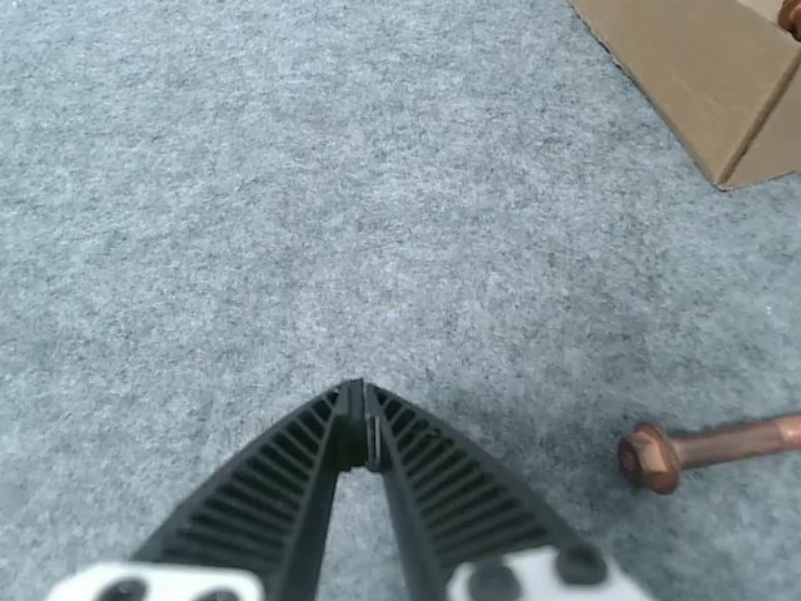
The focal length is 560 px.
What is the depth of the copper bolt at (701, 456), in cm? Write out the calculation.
True size ≈ 4.8 cm
Opposite edges: (620, 461), (783, 451)
Size in pixels = √((783 - 620)² + (461 - 451)²) = 163 px
Depth = focal length × true size / size in pixels = 560 × 4.8 / 163 = 16.5 cm
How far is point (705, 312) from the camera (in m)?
0.197
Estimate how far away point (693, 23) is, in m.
0.206
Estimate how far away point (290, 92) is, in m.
0.266
